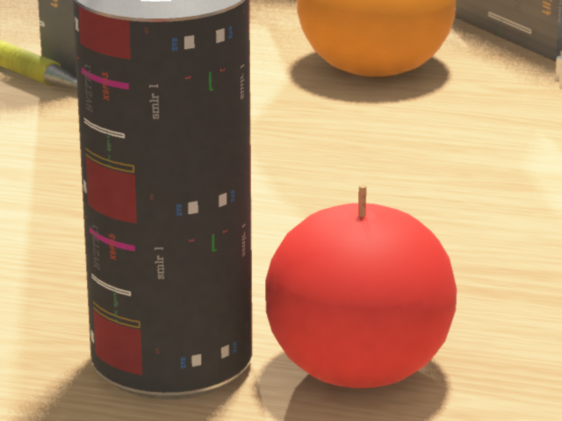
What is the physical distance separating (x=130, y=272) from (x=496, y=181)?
219mm

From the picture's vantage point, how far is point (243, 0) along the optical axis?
565 mm

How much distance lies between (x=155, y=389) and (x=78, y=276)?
0.10m

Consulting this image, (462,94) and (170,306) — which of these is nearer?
(170,306)

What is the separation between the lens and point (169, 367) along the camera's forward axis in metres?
0.60

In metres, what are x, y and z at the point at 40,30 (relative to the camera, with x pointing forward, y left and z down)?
(0.862, 0.109, -0.082)

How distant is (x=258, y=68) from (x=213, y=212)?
29.8 centimetres

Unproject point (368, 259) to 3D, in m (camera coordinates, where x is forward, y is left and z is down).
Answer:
(0.584, -0.027, 0.015)

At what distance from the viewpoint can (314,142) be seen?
2.606 feet

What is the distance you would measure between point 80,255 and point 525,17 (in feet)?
0.94

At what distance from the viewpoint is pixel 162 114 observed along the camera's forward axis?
56.1 cm

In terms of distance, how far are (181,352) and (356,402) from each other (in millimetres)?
58

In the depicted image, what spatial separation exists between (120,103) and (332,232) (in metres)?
0.08

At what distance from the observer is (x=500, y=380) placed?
0.62 meters

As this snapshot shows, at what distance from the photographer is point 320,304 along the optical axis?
0.58 m

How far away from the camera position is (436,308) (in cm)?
59.2

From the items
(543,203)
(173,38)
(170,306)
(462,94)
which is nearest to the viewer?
(173,38)

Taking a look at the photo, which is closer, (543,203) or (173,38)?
(173,38)

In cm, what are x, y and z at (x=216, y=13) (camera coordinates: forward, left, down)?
(55.5, 1.9, -5.7)

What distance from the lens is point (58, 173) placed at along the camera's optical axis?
30.17 inches

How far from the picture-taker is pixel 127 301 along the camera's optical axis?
59.1cm

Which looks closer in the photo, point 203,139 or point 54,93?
point 203,139

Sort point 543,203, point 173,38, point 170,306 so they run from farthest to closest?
point 543,203, point 170,306, point 173,38
